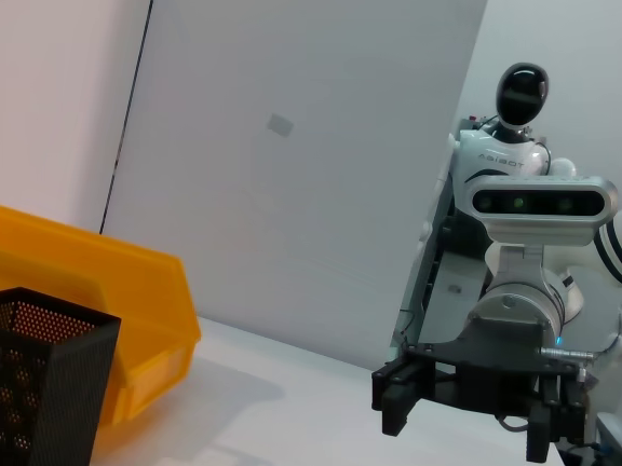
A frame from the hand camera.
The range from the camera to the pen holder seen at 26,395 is 33.2 centimeters.
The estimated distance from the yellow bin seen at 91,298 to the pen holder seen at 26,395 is 10.3 centimeters.
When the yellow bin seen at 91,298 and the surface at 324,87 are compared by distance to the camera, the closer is the yellow bin seen at 91,298.
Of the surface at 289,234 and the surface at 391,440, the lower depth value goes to the surface at 391,440.
